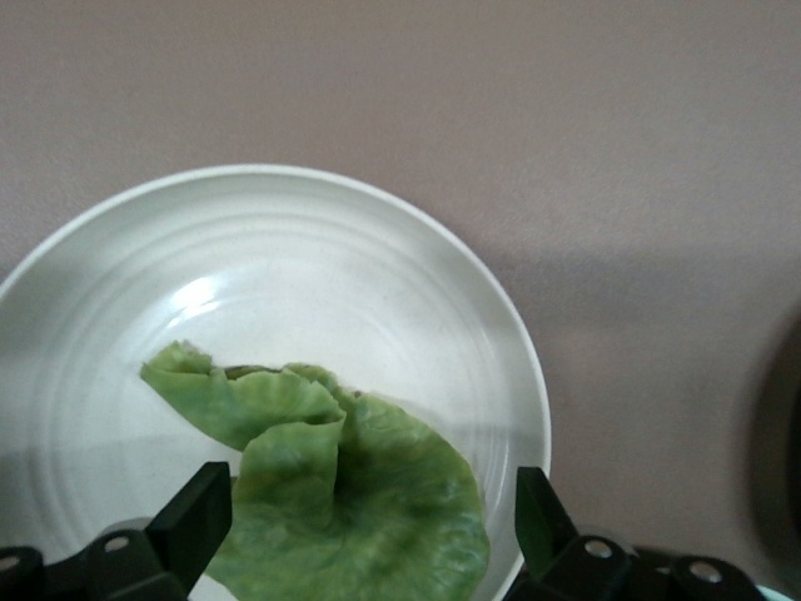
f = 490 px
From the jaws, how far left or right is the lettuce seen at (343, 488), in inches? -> About 0.5 in left.
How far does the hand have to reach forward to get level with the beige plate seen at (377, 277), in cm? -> Something like 2.0 cm.
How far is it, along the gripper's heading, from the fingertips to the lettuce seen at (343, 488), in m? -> Roughly 0.017 m ahead of the tips.
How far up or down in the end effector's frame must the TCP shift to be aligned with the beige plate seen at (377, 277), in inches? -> Shift 2.8 in up.
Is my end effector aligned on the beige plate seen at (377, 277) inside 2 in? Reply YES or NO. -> NO
